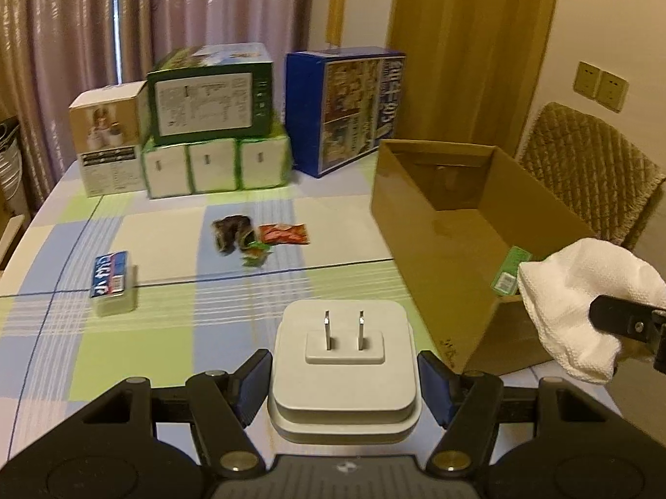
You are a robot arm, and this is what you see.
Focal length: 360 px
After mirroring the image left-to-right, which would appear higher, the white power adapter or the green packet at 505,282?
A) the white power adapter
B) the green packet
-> B)
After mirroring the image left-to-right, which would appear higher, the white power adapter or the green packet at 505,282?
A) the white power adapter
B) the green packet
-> B)
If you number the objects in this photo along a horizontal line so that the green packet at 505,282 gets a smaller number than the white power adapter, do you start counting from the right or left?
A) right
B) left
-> A)
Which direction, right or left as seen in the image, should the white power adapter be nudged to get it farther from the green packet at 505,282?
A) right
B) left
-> B)
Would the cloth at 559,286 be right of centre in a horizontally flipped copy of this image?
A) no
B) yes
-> A)
